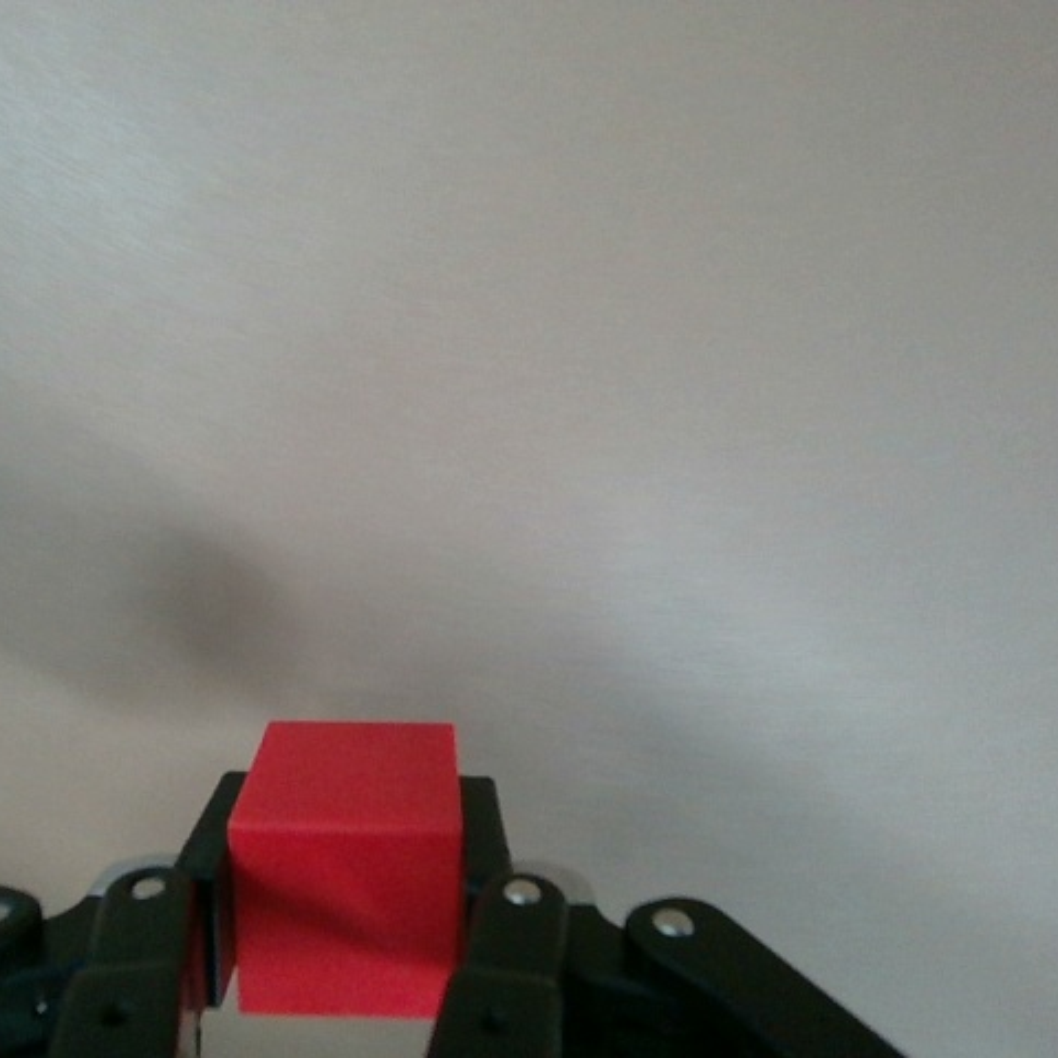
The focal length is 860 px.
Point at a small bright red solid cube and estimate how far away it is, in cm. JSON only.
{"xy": [342, 871], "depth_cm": 12.8}
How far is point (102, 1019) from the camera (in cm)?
8.5
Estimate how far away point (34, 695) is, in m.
0.189
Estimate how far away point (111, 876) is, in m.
0.126
